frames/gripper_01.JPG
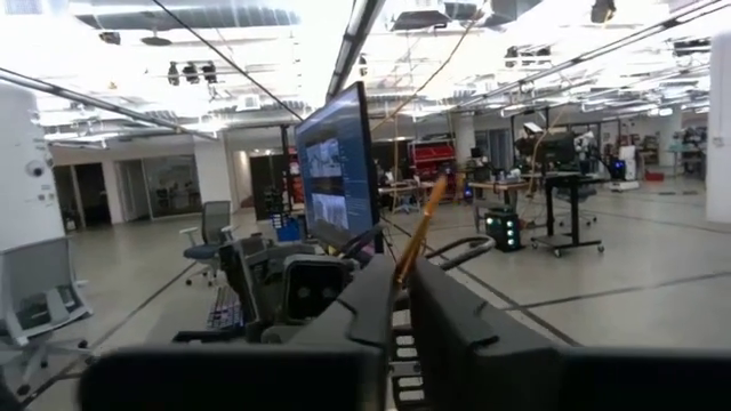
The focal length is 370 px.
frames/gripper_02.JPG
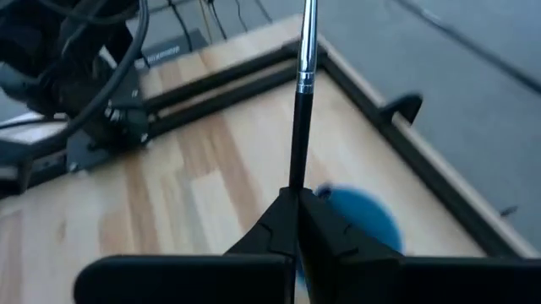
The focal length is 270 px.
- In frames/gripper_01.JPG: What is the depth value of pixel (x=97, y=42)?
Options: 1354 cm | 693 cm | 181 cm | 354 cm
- 354 cm
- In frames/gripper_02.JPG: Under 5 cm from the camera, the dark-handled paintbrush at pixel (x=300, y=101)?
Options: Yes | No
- No
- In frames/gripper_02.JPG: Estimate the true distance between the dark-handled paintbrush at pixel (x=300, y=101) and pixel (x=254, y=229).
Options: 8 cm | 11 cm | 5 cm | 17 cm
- 5 cm
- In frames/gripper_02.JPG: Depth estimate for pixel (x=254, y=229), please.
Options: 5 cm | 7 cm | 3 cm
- 7 cm
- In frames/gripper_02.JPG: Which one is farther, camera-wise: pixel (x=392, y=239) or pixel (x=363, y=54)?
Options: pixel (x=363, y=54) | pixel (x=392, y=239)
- pixel (x=363, y=54)
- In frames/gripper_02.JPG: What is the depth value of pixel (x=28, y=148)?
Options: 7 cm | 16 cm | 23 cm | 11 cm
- 23 cm
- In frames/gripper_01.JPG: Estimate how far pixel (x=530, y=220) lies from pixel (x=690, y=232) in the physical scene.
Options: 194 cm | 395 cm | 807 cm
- 194 cm
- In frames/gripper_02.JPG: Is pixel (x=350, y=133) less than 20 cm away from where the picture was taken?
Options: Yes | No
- No
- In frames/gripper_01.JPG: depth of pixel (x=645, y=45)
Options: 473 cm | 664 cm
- 473 cm
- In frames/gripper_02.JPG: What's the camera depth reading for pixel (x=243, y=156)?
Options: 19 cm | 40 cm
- 40 cm
